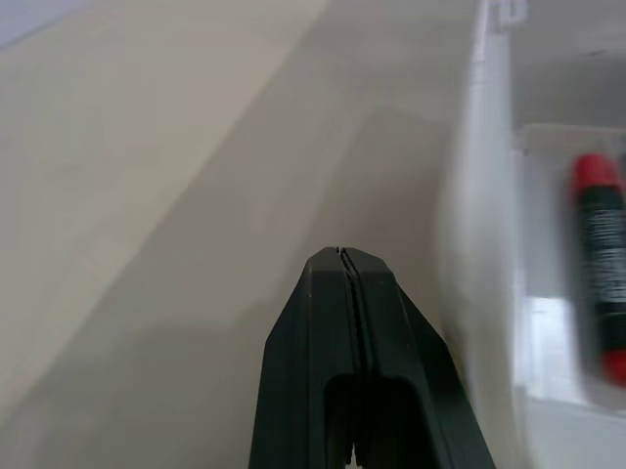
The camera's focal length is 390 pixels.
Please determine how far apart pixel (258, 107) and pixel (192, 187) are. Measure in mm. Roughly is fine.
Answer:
roughly 91mm
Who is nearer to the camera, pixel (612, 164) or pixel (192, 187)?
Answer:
pixel (612, 164)
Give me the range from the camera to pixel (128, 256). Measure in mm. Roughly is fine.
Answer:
roughly 208mm
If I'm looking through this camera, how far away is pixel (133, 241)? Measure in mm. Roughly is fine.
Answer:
roughly 216mm
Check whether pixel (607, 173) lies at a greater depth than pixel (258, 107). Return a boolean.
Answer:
false
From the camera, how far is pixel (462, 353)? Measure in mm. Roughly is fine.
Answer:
roughly 69mm
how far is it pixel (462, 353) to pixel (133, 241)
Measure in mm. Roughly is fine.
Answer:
roughly 195mm
